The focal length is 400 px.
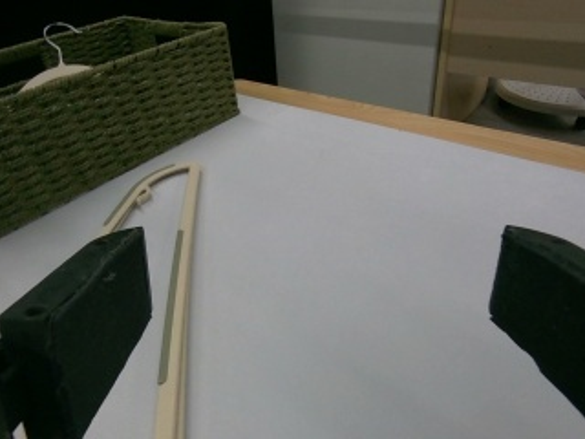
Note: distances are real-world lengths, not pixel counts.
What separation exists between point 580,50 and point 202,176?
1.27 metres

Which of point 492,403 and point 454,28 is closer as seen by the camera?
point 492,403

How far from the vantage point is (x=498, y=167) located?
400 mm

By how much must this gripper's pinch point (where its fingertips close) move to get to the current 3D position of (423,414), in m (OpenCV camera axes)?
(0.065, 0.100, 0.104)

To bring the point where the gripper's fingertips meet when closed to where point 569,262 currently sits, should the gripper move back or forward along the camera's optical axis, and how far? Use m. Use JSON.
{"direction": "back", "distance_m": 0.035}

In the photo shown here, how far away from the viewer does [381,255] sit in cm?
31.8

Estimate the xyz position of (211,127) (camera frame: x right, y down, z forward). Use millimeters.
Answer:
(-112, -126, 542)

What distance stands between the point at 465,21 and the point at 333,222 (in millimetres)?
1281

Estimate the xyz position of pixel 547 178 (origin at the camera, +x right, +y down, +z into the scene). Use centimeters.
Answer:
(24.0, -3.9, 37.6)

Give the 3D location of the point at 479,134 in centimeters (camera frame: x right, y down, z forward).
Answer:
(23.1, -10.5, 49.4)

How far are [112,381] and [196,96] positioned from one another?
478 millimetres

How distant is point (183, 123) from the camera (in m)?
0.51

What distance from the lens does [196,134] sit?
1.731 ft

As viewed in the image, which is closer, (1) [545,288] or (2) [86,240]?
(1) [545,288]

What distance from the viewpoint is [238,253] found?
0.34 m

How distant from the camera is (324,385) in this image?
23.6cm

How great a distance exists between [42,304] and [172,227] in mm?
320

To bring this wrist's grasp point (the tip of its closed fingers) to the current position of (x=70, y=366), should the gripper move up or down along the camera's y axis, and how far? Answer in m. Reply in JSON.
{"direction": "down", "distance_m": 0.018}

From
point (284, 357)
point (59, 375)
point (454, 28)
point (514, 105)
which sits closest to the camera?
point (59, 375)

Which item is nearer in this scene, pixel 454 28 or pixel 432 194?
pixel 432 194

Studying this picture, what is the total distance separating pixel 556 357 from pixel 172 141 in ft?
1.60

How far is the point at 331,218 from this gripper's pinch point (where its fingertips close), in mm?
251

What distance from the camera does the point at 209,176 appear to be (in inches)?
17.43

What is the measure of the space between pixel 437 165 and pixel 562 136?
1524mm

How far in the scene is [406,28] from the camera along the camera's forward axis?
1.40 meters

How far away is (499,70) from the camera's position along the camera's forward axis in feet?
4.37

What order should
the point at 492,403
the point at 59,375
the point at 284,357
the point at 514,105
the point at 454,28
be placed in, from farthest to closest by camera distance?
the point at 514,105 → the point at 454,28 → the point at 284,357 → the point at 492,403 → the point at 59,375
